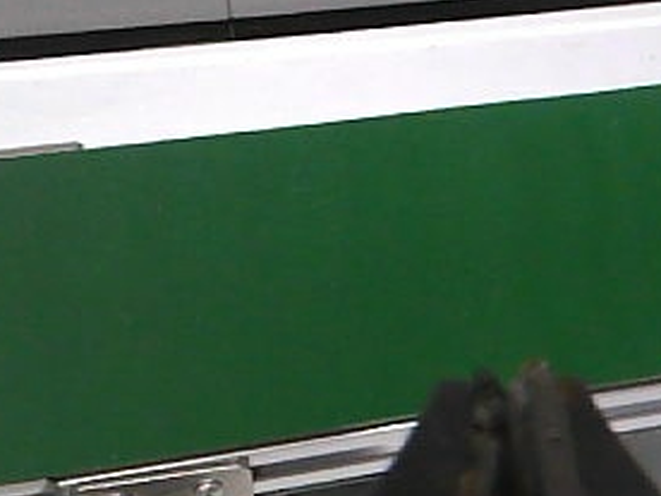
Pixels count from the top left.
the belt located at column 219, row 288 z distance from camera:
39 cm.
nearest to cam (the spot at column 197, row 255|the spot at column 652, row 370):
The spot at column 652, row 370.
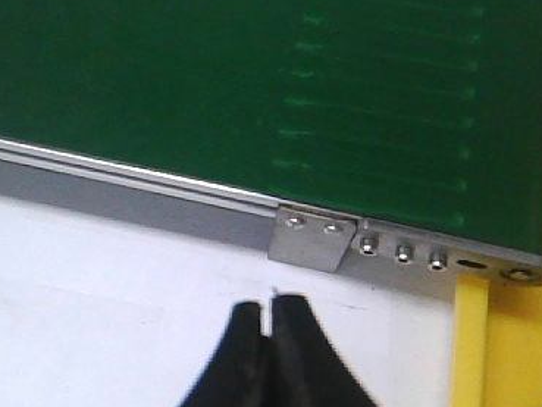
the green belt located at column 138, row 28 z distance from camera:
31 cm.
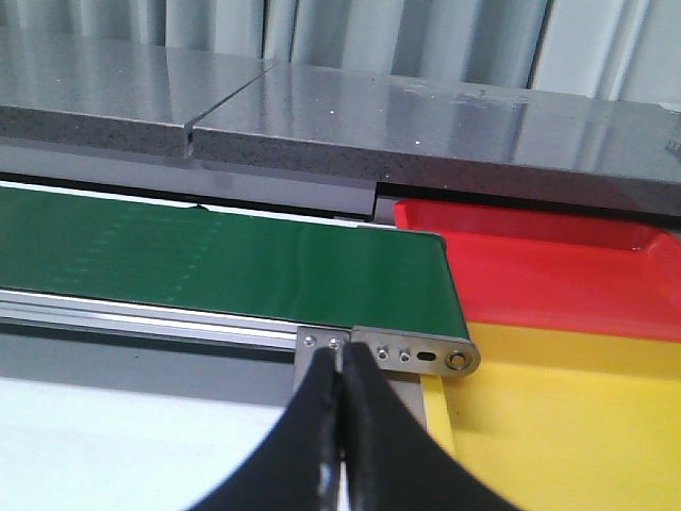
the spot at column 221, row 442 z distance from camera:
33 cm.
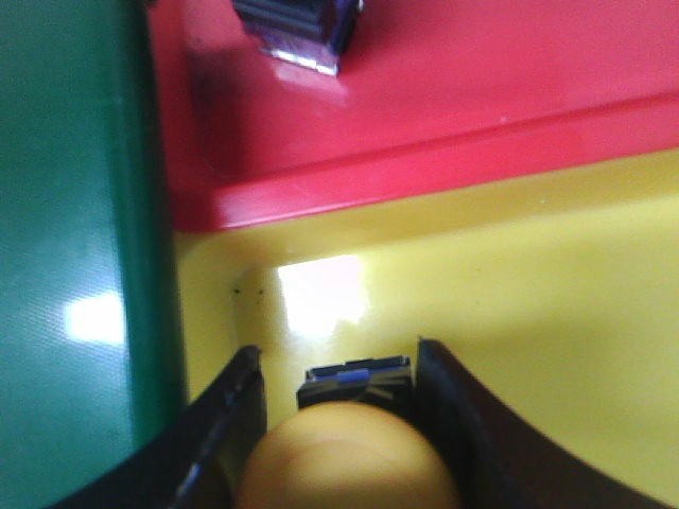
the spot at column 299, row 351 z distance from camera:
19 cm.
